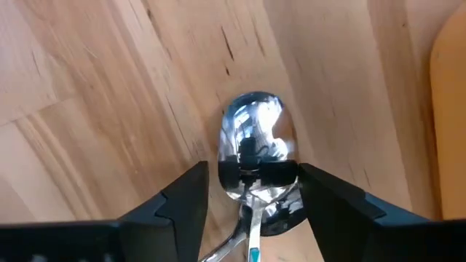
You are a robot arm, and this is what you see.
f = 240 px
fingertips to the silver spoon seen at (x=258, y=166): 0.9 centimeters
